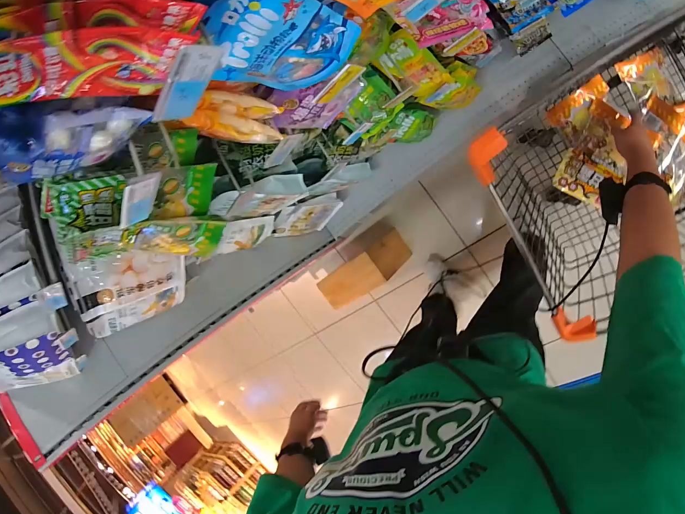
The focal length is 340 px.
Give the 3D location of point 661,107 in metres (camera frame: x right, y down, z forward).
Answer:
(0.669, -0.336, 0.422)

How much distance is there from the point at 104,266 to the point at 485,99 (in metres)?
1.123

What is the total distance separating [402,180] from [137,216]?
1072 mm

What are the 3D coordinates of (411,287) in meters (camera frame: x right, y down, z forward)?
(0.312, 0.139, 1.494)

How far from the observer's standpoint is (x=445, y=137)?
43.36 inches

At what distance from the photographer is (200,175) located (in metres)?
0.451

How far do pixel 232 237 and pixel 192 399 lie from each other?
4.611m

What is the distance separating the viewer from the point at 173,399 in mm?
4516

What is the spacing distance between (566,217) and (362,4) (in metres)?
0.675

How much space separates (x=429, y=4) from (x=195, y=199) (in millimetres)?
425

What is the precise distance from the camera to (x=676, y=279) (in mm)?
207

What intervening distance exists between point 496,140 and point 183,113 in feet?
1.342

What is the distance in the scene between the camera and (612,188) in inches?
14.21

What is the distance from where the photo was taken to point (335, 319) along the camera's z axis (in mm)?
1854

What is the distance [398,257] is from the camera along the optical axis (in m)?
1.401

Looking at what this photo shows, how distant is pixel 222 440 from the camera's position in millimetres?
4619

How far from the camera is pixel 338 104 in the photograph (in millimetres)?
663

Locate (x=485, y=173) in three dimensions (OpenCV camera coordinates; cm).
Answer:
(21.0, -12.7, 46.2)
